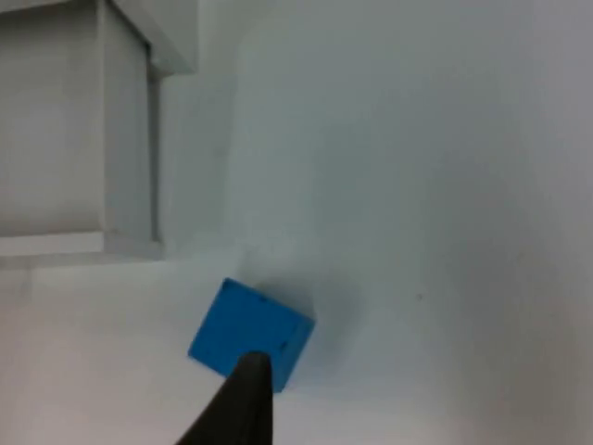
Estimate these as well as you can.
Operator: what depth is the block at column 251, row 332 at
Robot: The block at column 251, row 332 sits about 0.308m away.
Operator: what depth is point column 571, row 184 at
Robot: Point column 571, row 184 sits about 0.337m away.
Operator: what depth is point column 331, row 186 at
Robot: Point column 331, row 186 sits about 0.370m away.
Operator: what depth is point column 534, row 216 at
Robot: Point column 534, row 216 sits about 0.337m away.
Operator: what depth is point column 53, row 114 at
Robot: Point column 53, row 114 sits about 0.433m away.
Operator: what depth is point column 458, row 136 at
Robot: Point column 458, row 136 sits about 0.359m away.
